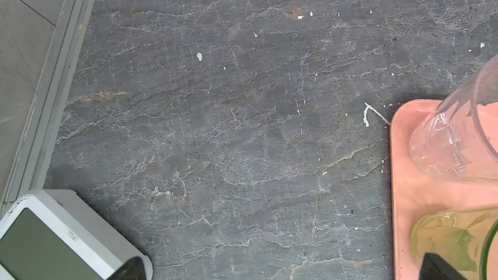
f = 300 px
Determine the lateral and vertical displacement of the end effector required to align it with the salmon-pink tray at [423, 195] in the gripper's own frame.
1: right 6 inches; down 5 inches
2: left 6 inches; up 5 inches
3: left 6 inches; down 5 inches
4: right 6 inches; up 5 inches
1
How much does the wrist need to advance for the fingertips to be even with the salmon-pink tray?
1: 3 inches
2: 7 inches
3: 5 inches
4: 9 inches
2
